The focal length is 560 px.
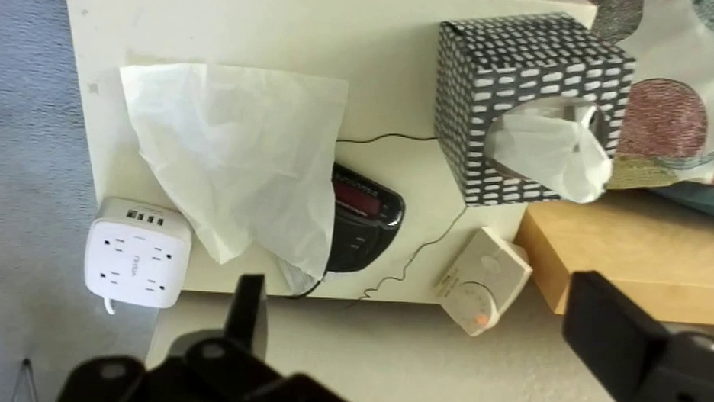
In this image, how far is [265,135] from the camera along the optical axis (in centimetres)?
53.6

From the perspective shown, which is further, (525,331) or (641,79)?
(525,331)

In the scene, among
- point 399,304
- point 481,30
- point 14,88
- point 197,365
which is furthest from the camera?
point 14,88

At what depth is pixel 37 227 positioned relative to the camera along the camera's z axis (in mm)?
1357

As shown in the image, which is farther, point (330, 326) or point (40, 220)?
point (40, 220)

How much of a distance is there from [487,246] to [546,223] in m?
0.075

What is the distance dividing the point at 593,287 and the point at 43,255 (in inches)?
60.46

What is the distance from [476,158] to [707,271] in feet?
1.089

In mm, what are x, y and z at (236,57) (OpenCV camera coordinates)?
(-109, -129, 503)

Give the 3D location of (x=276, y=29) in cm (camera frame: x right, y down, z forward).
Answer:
(-7.1, -15.1, 49.3)

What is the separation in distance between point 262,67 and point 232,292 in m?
0.268

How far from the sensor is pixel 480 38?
44.6cm

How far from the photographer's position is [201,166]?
1.806ft

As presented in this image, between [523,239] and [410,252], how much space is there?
0.125 m

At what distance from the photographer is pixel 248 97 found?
520 mm

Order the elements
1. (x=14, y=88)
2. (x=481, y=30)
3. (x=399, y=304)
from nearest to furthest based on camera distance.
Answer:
1. (x=481, y=30)
2. (x=399, y=304)
3. (x=14, y=88)

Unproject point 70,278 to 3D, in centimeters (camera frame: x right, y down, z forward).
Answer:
(-77.2, 20.7, 144.7)

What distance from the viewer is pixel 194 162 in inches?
21.67

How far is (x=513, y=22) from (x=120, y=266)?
1.409ft

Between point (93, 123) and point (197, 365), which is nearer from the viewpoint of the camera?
point (197, 365)

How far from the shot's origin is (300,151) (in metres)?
0.541

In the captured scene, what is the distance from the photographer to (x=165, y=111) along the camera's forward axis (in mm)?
525

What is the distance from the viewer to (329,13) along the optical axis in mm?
490
